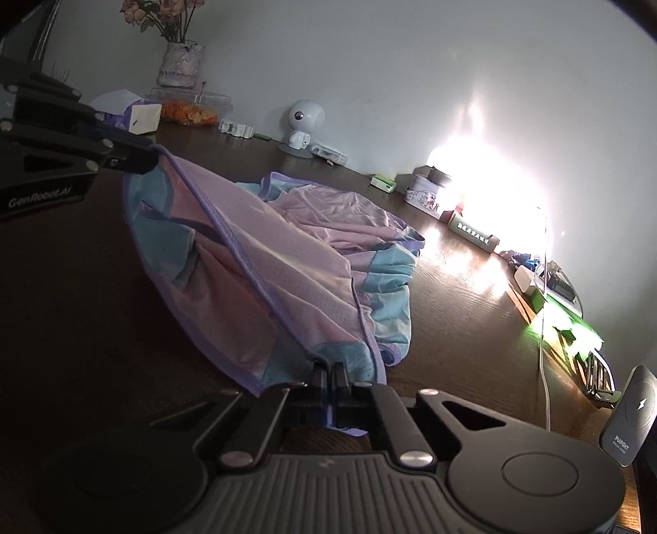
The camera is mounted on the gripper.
Input: please estimate depth for the point at (x=313, y=142)
Output: About 0.692 m
Input: How much more distant than the point at (x=94, y=306) is the point at (x=372, y=49)?
Output: About 0.376 m
Input: Camera-to-point at (x=171, y=297) range?
Output: About 0.163 m
